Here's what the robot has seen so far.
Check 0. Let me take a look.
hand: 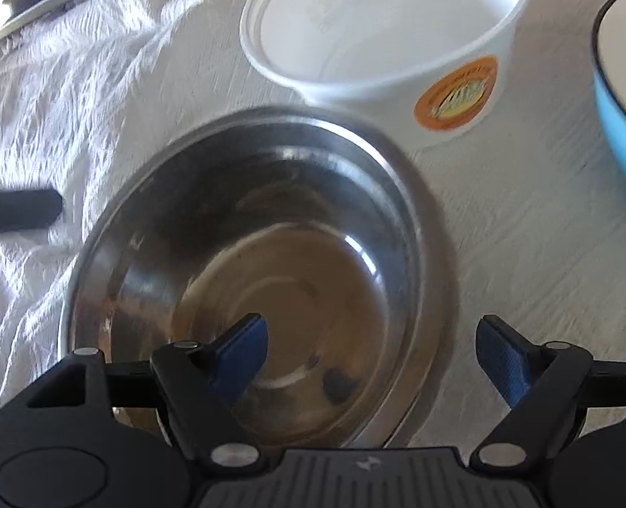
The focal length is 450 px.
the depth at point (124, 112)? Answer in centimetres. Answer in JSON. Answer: {"result_cm": 27.3}
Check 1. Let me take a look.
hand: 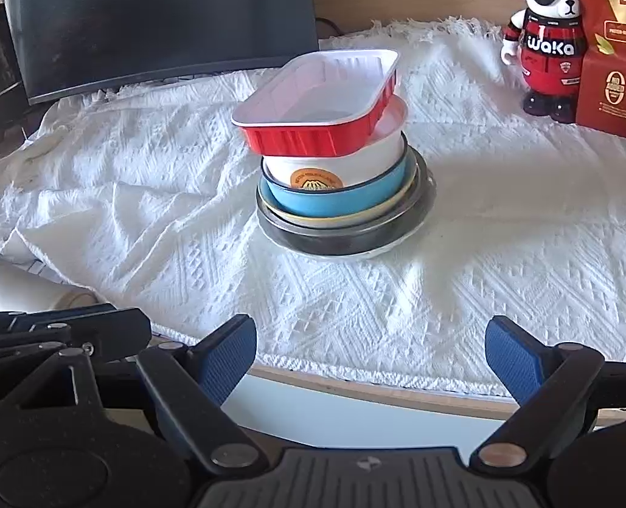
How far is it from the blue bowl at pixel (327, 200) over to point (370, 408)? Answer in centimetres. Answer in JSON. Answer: {"result_cm": 17.1}
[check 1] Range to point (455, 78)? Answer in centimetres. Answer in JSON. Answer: {"result_cm": 61.1}
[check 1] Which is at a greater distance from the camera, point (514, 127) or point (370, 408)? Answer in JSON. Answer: {"result": "point (514, 127)"}
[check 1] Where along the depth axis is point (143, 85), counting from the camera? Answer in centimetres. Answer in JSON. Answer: {"result_cm": 77.2}
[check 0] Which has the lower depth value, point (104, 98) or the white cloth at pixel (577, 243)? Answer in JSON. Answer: {"result": "white cloth at pixel (577, 243)"}
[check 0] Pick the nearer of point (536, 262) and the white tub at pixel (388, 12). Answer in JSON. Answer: {"result": "point (536, 262)"}
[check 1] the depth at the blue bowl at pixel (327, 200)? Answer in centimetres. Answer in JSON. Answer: {"result_cm": 37.7}
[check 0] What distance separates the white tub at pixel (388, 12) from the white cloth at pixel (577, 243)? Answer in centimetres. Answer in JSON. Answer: {"result_cm": 18.2}
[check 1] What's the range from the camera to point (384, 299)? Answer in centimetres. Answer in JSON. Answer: {"result_cm": 39.8}
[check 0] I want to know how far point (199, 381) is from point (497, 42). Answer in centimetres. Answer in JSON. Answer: {"result_cm": 16.3}
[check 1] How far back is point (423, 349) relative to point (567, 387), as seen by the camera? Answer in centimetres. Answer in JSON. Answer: {"result_cm": 28.1}
